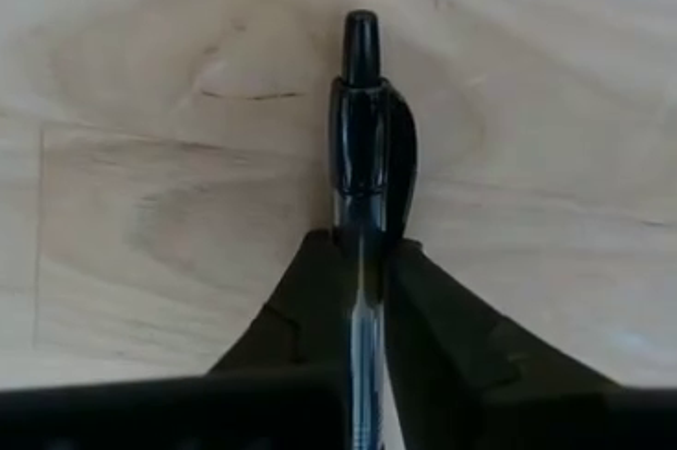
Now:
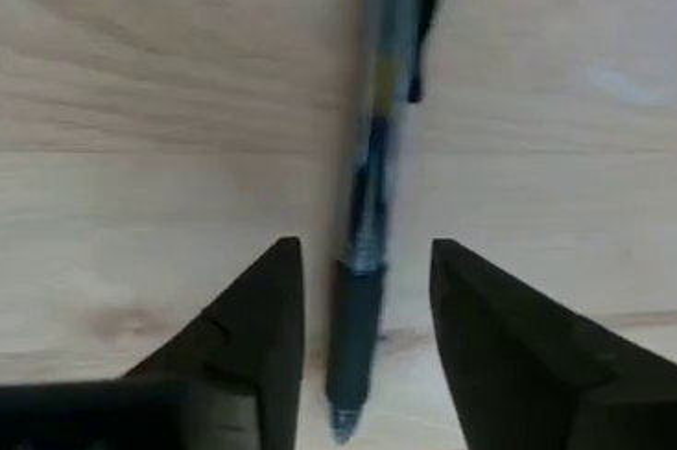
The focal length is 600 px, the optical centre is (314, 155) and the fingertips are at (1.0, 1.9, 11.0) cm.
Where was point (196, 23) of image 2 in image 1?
[261, 269]
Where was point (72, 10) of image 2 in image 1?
[161, 253]
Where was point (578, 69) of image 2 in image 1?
[598, 329]
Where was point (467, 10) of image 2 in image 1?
[498, 277]
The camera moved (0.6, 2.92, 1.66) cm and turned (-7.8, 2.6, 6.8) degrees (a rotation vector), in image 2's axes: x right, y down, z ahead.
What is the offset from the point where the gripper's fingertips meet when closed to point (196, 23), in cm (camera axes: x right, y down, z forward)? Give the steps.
In image 1: (261, 269)
Lens distortion: small
With the camera's turn undone = (261, 269) rotated by (7.8, -2.6, -6.8) degrees = (244, 193)
Shift in y = 193 - 23 = 170 px
Pixels from centre = 193 - 155 = 38 px
Depth = (focal length * move down - pixels from centre * move ahead) / shift = (600 * 2.92 - 38 * 1.66) / 170 = (1752 - 63.08) / 170 = 1688.92 / 170 = 9.9 cm
Right of the camera = (x - centre x) * depth / focal length = (196 - 314) * 9.9 / 600 = -1.9 cm
Down from the camera = (y - centre y) * depth / focal length = (23 - 155) * 9.9 / 600 = -2.2 cm
Offset = (right, down, depth) - fingertips = (-1.9, -2.2, 9.9) - (1.0, 1.9, 11.0) = (-2.9, -4.1, -1.1) cm
Is that point where the fingertips would close? no
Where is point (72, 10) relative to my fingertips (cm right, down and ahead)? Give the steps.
In image 1: (161, 253)
Lens distortion: small
With the camera's turn undone = (161, 253) rotated by (7.8, -2.6, -6.8) degrees = (142, 190)
Shift in y = 190 - 10 = 180 px
Pixels from centre = 190 - 155 = 35 px
Depth = (focal length * move down - pixels from centre * move ahead) / shift = (600 * 2.92 - 35 * 1.66) / 180 = (1752 - 58.1) / 180 = 1693.9 / 180 = 9.4 cm
Right of the camera = (x - centre x) * depth / focal length = (72 - 314) * 9.4 / 600 = -3.8 cm
Down from the camera = (y - centre y) * depth / focal length = (10 - 155) * 9.4 / 600 = -2.3 cm
Offset = (right, down, depth) - fingertips = (-3.8, -2.3, 9.4) - (1.0, 1.9, 11.0) = (-4.8, -4.2, -1.6) cm
Is that point where the fingertips would close? no
